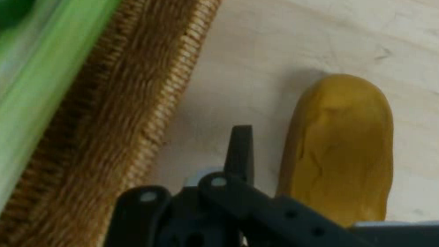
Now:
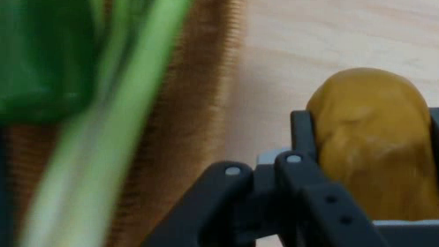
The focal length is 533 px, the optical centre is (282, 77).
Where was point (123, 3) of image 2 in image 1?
out of view
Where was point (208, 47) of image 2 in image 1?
out of view
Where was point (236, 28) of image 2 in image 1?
out of view
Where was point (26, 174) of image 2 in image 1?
out of view
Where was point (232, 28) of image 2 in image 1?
out of view
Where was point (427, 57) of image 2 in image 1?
out of view
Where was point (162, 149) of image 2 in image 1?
[118, 94]
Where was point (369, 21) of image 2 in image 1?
out of view
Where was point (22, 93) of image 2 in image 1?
out of view
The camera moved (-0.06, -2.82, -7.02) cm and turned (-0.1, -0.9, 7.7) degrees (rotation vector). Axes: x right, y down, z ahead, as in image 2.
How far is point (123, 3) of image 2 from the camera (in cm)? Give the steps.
Same point in image 1: out of view, so can't triangulate
Estimated depth ≈ 34.8 cm
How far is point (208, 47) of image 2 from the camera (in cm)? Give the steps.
Same point in image 1: out of view, so can't triangulate
Estimated depth ≈ 35.7 cm
